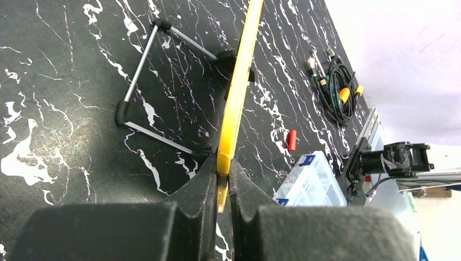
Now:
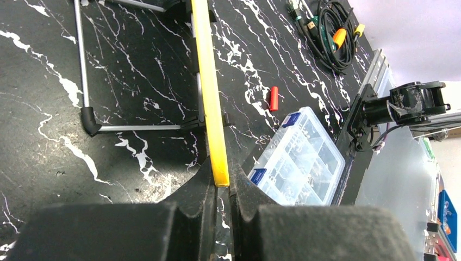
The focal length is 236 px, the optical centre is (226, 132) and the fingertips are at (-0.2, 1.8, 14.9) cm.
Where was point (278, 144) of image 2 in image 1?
[296, 180]
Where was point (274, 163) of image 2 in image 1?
[294, 196]
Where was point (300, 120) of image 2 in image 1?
[314, 162]
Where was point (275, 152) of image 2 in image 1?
[294, 186]
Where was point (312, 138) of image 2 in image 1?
[322, 179]
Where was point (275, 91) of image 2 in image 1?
[294, 134]
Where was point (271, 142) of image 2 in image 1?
[287, 177]
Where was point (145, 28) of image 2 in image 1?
[205, 70]
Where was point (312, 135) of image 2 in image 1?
[322, 176]
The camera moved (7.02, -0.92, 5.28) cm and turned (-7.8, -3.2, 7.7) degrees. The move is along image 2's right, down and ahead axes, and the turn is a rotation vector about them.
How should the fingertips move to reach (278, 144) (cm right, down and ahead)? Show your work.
In image 1: (296, 180)
Lens distortion: small
With the camera's turn undone = (296, 180) rotated by (7.8, 3.2, -7.7) degrees = (313, 137)
Parallax in x = 313 − 278 = 35 px
Pixels from centre = 313 − 226 = 87 px
Depth = (focal length × move right − pixels from centre × move ahead) ÷ parallax = (236 × 7.02 − 87 × 5.28) ÷ 35 = (1656.72 − 459.36) ÷ 35 = 1197.36 ÷ 35 = 34.2 cm
Right of the camera = (x − centre x) × depth ÷ focal length = (278 − 226) × 34.2 ÷ 236 = 7.5 cm
Down from the camera = (y − centre y) × depth ÷ focal length = (144 − 132) × 34.2 ÷ 236 = 1.7 cm
Offset = (right, down, depth) − fingertips = (7.5, 1.7, 34.2) − (-0.2, 1.8, 14.9) = (7.7, -0.1, 19.3) cm
Is that point where the fingertips would close? no
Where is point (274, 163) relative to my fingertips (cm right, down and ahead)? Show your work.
In image 1: (294, 196)
Lens distortion: small
With the camera's turn undone = (294, 196) rotated by (7.8, 3.2, -7.7) degrees = (312, 153)
Parallax in x = 312 − 274 = 38 px
Pixels from centre = 312 − 226 = 86 px
Depth = (focal length × move right − pixels from centre × move ahead) ÷ parallax = (236 × 7.02 − 86 × 5.28) ÷ 38 = (1656.72 − 454.08) ÷ 38 = 1202.64 ÷ 38 = 31.6 cm
Right of the camera = (x − centre x) × depth ÷ focal length = (274 − 226) × 31.6 ÷ 236 = 6.4 cm
Down from the camera = (y − centre y) × depth ÷ focal length = (163 − 132) × 31.6 ÷ 236 = 4.2 cm
Offset = (right, down, depth) − fingertips = (6.4, 4.2, 31.6) − (-0.2, 1.8, 14.9) = (6.6, 2.4, 16.7) cm
Is that point where the fingertips would close? no
